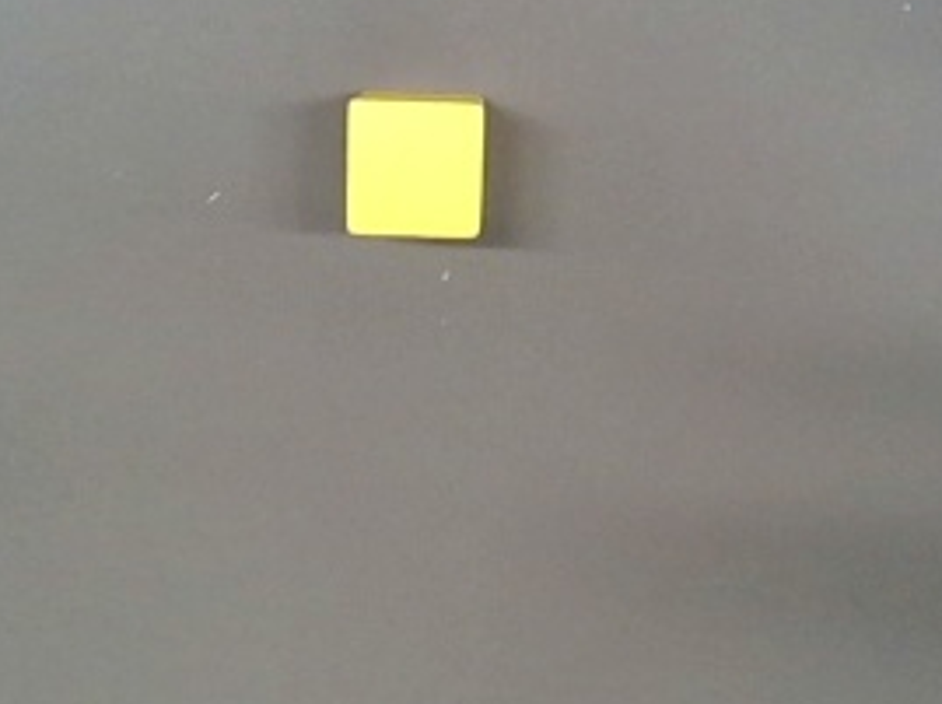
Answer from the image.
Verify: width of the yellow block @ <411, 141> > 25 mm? yes
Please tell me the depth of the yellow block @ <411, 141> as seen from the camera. roughly 19 in
